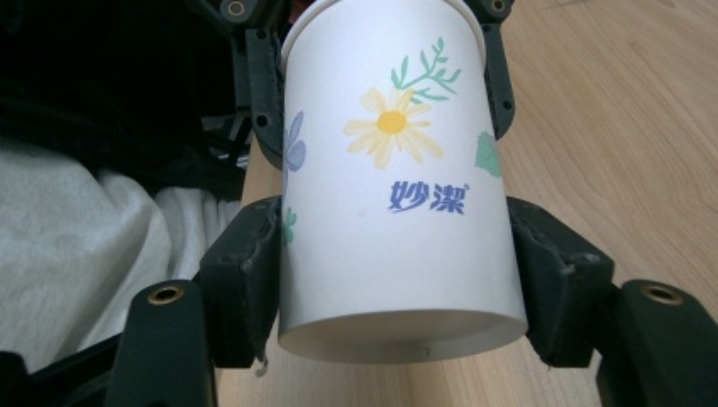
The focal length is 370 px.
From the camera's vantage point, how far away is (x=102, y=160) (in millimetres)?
291

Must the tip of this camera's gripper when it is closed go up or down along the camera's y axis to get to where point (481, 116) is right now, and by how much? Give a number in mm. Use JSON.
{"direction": "up", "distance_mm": 29}

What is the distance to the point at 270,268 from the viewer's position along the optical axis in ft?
0.257

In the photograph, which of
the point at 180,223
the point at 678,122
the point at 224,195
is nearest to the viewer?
the point at 678,122

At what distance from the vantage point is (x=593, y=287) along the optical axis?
0.067 m

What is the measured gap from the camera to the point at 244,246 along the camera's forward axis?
0.236 feet

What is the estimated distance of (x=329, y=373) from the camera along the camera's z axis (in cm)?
20.2

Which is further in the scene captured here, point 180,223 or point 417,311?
point 180,223

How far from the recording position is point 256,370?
21.3cm

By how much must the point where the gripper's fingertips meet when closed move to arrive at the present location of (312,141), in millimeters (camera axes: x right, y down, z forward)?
(-19, -22, -29)

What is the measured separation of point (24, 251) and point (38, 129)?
106 millimetres

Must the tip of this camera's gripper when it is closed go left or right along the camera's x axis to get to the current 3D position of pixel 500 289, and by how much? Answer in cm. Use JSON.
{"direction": "right", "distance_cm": 1.9}

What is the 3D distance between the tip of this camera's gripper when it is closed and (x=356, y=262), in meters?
0.045

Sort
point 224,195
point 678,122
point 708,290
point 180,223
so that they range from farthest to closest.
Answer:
point 224,195 > point 180,223 > point 678,122 > point 708,290

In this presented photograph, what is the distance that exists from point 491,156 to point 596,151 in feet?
0.698

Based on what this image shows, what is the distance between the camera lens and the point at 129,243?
0.248 meters

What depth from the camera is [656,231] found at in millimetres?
207

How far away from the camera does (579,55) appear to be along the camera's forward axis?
1.030 feet

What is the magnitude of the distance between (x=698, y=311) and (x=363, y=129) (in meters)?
0.067

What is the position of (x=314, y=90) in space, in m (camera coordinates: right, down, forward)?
(-0.010, -0.027, 0.088)

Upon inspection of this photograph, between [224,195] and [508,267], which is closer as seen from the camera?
[508,267]

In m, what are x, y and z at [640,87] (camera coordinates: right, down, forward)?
(0.214, -0.088, 0.275)

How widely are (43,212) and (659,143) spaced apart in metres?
0.398

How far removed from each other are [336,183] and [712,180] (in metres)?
0.258

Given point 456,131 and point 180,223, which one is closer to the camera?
point 456,131

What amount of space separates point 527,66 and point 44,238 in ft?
1.229

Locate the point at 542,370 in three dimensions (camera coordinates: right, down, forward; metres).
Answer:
(0.091, 0.082, 0.179)
